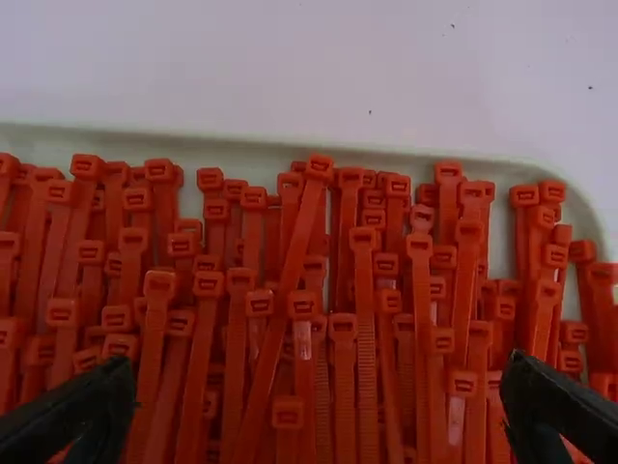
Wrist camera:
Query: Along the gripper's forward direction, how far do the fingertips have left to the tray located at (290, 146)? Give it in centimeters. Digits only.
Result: 7.5
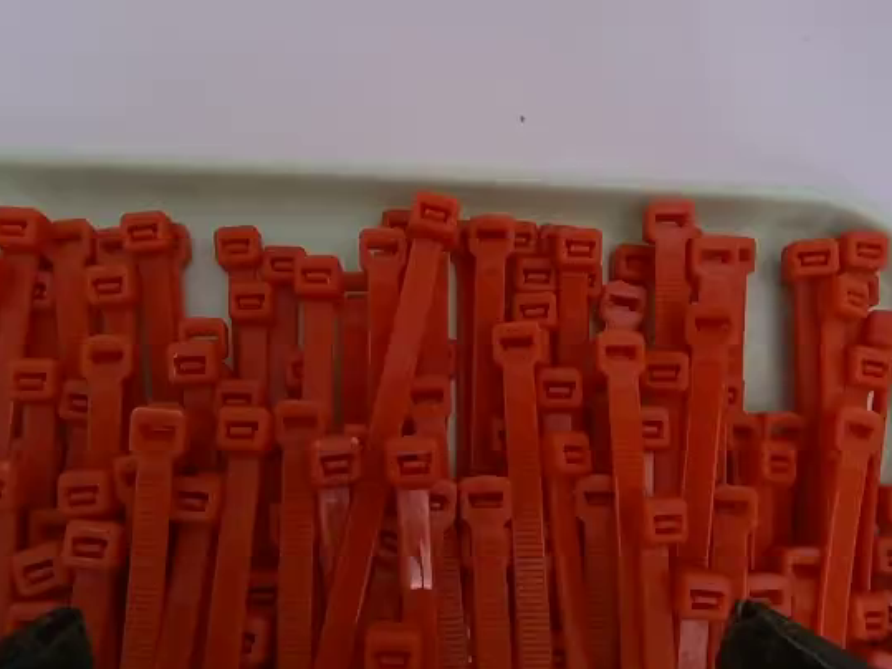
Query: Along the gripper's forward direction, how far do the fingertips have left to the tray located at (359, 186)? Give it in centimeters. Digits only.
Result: 7.4
